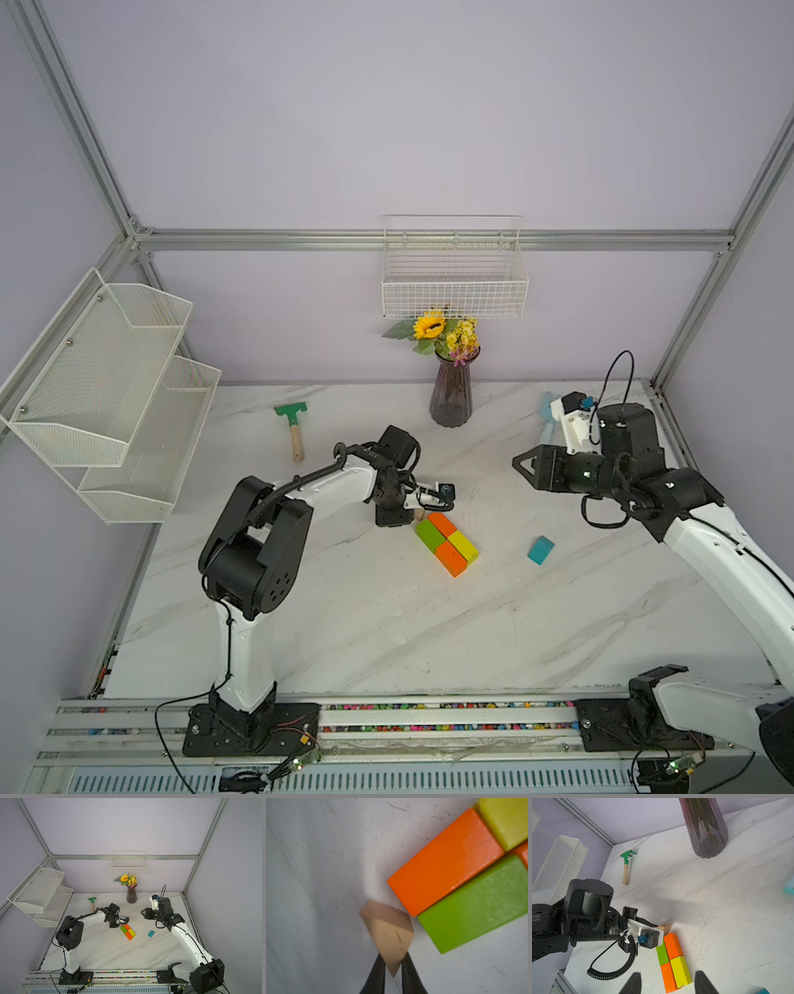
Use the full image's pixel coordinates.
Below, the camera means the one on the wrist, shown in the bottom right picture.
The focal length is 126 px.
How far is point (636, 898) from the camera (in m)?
0.51
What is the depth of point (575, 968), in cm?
58.4
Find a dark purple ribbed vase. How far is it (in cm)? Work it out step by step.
Pixel: (706, 826)
Edge pixels: (687, 830), (723, 820)
Size in the image = √((723 − 687)² + (830 − 820)²) = 37 px
Actual size ≈ 9.1 cm
Distance from the camera = focal length × actual size ÷ size in the image = 126 × 9.1 ÷ 37 = 31.0 cm
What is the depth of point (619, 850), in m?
0.70
